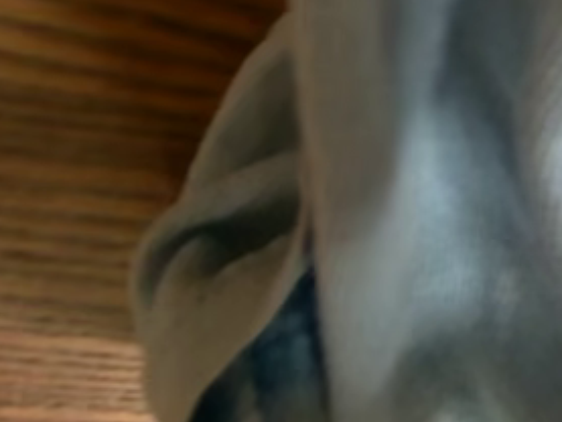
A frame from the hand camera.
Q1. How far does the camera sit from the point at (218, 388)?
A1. 7.6 cm

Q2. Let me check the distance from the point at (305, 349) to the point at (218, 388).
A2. 1.0 cm

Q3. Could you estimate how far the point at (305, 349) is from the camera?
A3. 7.7 cm

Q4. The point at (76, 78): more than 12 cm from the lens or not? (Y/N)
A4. N

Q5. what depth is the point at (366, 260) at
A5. 7.3 cm

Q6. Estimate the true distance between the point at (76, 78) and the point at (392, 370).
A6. 5.0 cm

